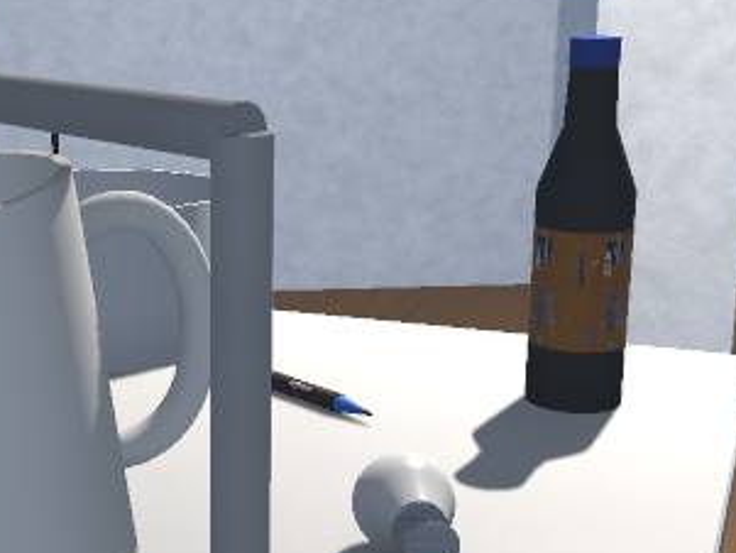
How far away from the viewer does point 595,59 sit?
2.951 ft

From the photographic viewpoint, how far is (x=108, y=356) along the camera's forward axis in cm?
98.2

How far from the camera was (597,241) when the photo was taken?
908 millimetres

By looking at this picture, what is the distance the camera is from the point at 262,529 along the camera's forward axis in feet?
0.951

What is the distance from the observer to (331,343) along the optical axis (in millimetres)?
1077

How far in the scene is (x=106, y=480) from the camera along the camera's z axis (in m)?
0.318

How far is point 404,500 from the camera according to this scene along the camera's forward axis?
0.672 meters

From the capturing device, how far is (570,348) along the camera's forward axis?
92.4 centimetres

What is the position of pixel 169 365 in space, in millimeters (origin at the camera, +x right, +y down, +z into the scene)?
(-140, 63, 1004)

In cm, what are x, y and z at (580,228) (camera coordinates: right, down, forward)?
(12.7, -2.9, 90.7)

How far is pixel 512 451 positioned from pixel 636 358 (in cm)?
23.6

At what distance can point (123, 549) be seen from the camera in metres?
0.326

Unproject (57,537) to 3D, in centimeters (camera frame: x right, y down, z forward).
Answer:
(-6.7, 5.7, 30.5)
